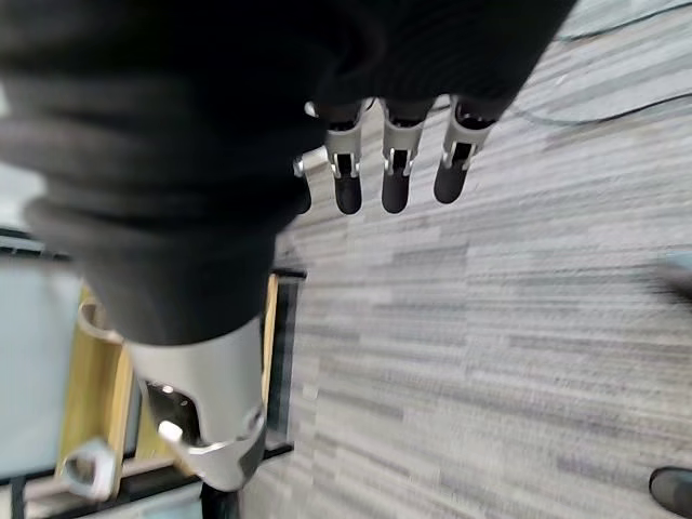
Depth-wise, which is further back, the spot at pixel [42, 355] or the spot at pixel [622, 454]?
the spot at pixel [42, 355]
Tell me the distance from the viewpoint to the spot at pixel [572, 122].
0.609 meters
How far does the spot at pixel [360, 108] sit from the spot at pixel [554, 293]?
0.633 meters
What's the z-distance of the spot at pixel [554, 293] from the camera?
0.603 meters
For this image, determine the depth of the spot at pixel [58, 16].
0.036 meters
